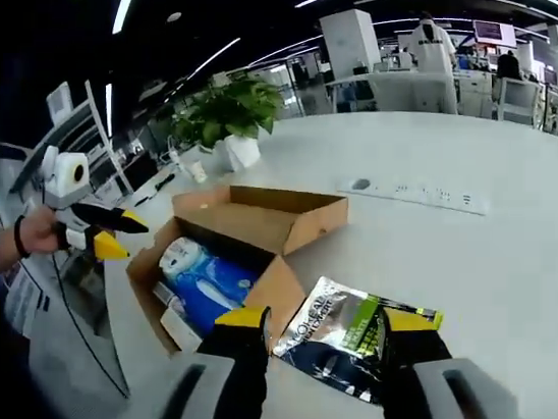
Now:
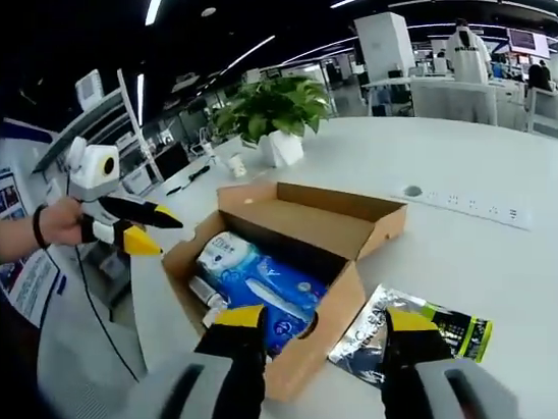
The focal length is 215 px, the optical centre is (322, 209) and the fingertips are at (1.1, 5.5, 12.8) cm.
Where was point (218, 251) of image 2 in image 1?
[174, 255]
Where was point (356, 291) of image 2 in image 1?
[291, 285]
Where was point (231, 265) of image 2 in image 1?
[185, 268]
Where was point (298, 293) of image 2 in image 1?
[239, 290]
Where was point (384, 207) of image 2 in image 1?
[322, 202]
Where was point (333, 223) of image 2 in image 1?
[268, 221]
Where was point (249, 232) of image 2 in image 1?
[202, 236]
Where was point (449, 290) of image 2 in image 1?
[393, 279]
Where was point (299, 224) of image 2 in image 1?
[241, 224]
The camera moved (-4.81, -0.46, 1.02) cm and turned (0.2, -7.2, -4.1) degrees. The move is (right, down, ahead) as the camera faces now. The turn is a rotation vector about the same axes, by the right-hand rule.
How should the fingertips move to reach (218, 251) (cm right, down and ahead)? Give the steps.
Same point in image 1: (174, 255)
Lens distortion: too large to triangulate
Estimated depth ≈ 31.0 cm
Right of the camera ≈ -16.7 cm
Down from the camera ≈ 6.7 cm
From the fingertips = (right, down, depth) − fingertips = (-16.7, 6.7, 31.0) − (1.1, 5.5, 12.8) = (-17.8, 1.2, 18.2) cm
Would the fingertips close on that exact spot? no
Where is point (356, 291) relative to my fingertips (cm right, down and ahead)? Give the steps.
Same point in image 1: (291, 285)
Lens distortion: too large to triangulate
Estimated depth ≈ 21.3 cm
Right of the camera ≈ 3.6 cm
Down from the camera ≈ 8.6 cm
From the fingertips = (right, down, depth) − fingertips = (3.6, 8.6, 21.3) − (1.1, 5.5, 12.8) = (2.5, 3.1, 8.5) cm
Would the fingertips close on that exact spot? no
